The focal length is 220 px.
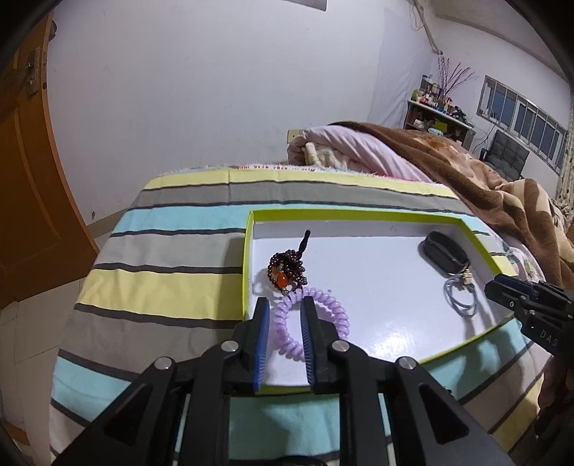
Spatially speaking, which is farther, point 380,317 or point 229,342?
point 380,317

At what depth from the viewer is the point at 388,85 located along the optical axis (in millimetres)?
1383

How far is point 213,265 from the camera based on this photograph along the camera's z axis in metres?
0.19

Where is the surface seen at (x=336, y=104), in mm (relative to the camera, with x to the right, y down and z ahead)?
(371, -996, 1285)

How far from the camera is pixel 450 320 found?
0.509 ft

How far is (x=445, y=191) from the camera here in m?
0.35

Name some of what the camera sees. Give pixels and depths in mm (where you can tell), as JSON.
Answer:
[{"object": "striped sheet", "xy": [161, 287], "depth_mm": 165}, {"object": "black wristband", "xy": [444, 253], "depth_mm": 195}, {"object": "cream flower", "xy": [461, 297], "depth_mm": 173}, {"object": "wooden door", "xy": [21, 179]}, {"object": "dark red bead bracelet", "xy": [285, 269]}, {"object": "purple spiral hair tie", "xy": [340, 319]}]

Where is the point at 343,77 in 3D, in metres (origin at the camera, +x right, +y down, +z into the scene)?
(0.419, -1.171, 1.156)

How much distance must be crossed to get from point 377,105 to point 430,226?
1.84 m

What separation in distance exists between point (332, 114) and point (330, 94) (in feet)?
0.55

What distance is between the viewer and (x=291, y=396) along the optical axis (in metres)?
0.12

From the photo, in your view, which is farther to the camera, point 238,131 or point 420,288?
point 238,131

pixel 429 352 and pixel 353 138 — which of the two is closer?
pixel 429 352

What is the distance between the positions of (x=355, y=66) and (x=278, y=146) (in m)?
0.87

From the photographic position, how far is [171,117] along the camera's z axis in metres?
0.83

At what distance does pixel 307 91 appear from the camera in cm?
112.0

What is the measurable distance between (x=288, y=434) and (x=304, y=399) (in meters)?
0.03

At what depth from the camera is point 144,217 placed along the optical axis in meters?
0.23
